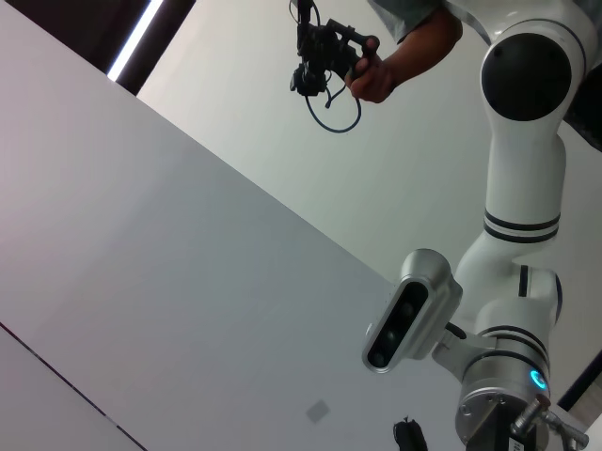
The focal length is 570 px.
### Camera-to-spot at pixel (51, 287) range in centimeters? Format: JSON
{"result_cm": 89.8}

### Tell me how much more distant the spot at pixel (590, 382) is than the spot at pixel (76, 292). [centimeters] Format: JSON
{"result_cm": 171.9}

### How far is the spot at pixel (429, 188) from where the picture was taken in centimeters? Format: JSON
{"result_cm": 227.5}

